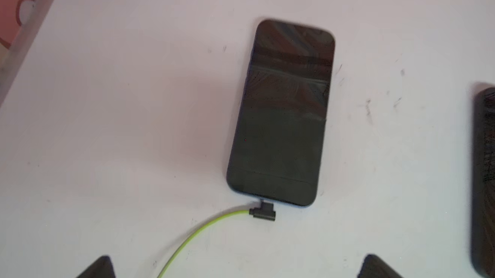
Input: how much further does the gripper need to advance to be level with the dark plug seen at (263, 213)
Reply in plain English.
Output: 0.080 m in the pointing direction.
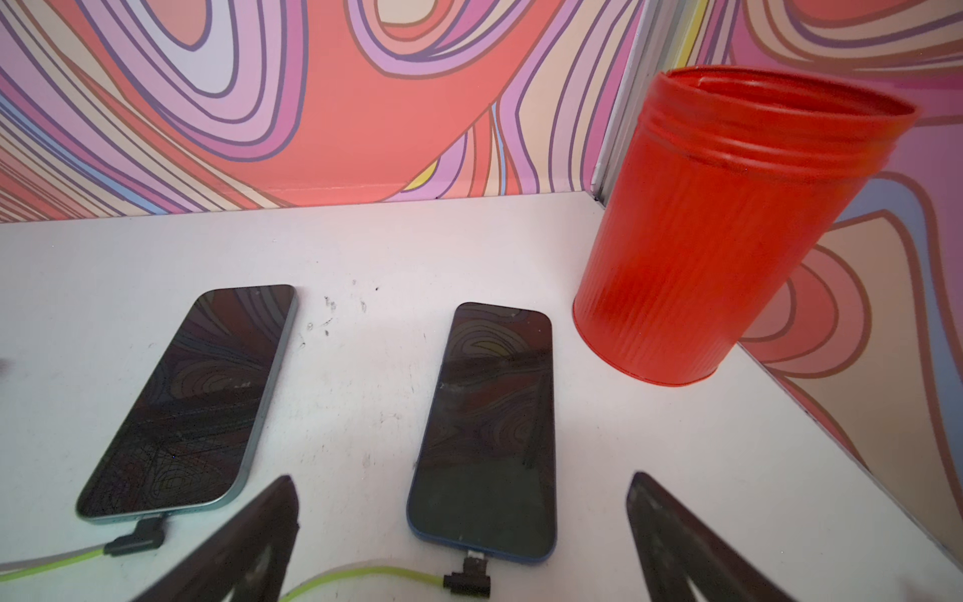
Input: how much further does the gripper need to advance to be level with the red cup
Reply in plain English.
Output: 0.095 m in the pointing direction.
